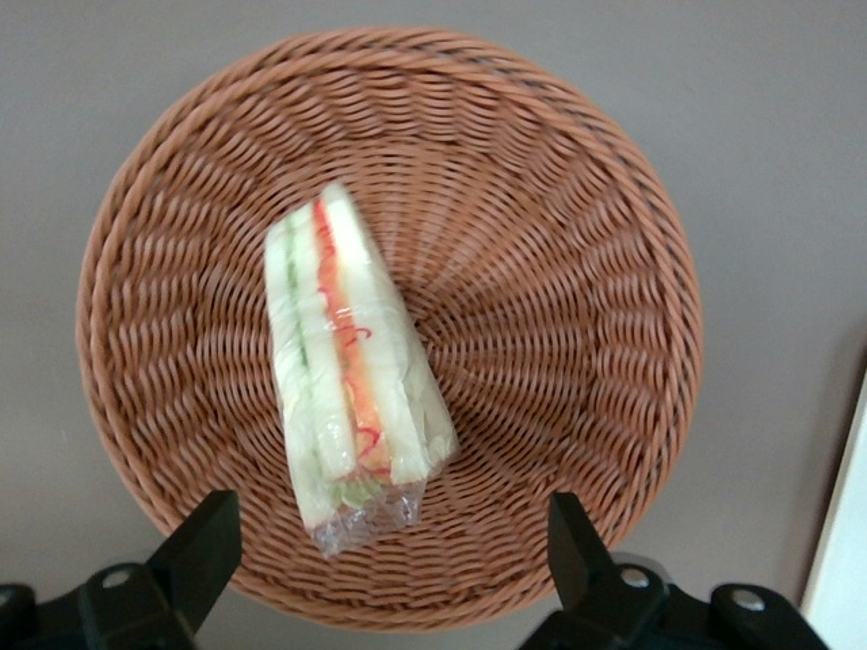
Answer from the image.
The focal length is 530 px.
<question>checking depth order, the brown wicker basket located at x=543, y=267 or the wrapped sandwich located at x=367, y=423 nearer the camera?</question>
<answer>the wrapped sandwich</answer>
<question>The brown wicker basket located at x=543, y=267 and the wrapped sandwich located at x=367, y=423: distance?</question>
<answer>5.5in</answer>
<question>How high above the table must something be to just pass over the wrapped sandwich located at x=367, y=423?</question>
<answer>5.3in</answer>
